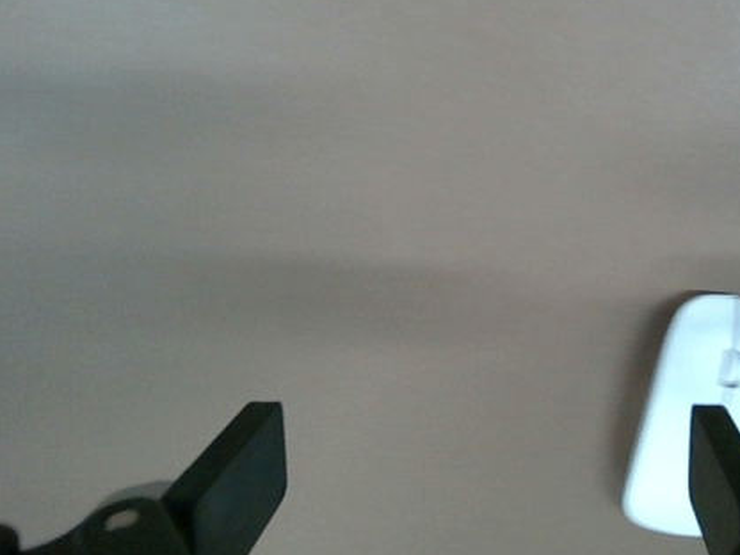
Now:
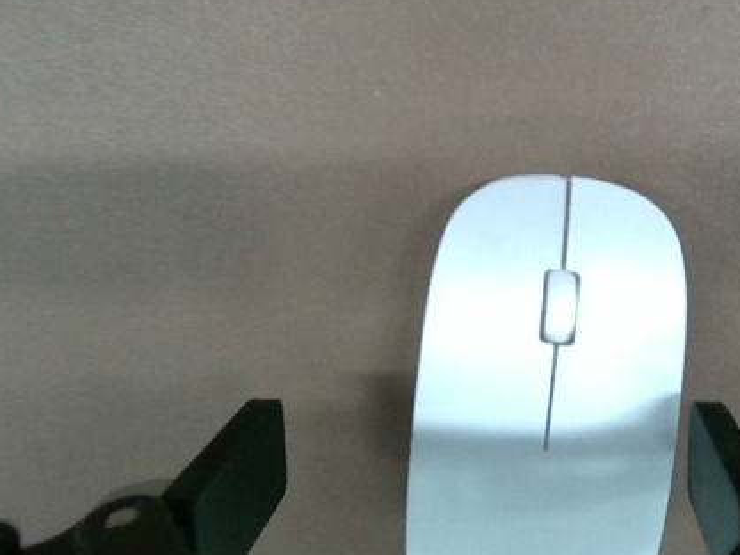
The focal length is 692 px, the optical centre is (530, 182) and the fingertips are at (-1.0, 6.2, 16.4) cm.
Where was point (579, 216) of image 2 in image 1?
out of view
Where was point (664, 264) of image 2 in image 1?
out of view
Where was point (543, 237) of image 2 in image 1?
[723, 330]
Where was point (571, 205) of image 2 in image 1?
[739, 314]
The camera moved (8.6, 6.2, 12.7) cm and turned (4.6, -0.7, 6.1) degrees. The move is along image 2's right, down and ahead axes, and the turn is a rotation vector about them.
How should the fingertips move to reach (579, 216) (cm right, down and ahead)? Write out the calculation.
Same point in image 1: out of view, so can't triangulate
Estimated depth ≈ 14.6 cm
Right of the camera = (x − centre x) × depth / focal length = (579 − 530) × 14.6 / 692 = 1.0 cm
Down from the camera = (y − centre y) × depth / focal length = (216 − 182) × 14.6 / 692 = 0.7 cm
From the fingertips = (right, down, depth) − fingertips = (1.0, 0.7, 14.6) − (-1.0, 6.2, 16.4) = (2.0, -5.5, -1.8) cm
Between the fingers? no
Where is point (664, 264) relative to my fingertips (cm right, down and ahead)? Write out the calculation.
Same point in image 1: out of view, so can't triangulate
Estimated depth ≈ 14.5 cm
Right of the camera = (x − centre x) × depth / focal length = (664 − 530) × 14.5 / 692 = 2.8 cm
Down from the camera = (y − centre y) × depth / focal length = (264 − 182) × 14.5 / 692 = 1.7 cm
From the fingertips = (right, down, depth) − fingertips = (2.8, 1.7, 14.5) − (-1.0, 6.2, 16.4) = (3.8, -4.5, -1.9) cm
Between the fingers? no
